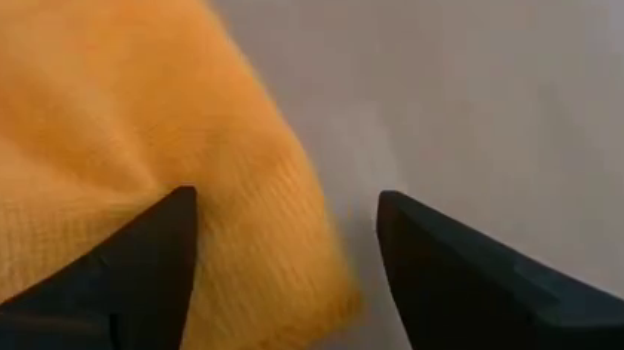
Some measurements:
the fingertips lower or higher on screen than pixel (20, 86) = lower
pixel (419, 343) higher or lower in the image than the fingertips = lower
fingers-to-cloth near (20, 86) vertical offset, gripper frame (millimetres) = up by 25
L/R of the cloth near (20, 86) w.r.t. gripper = left
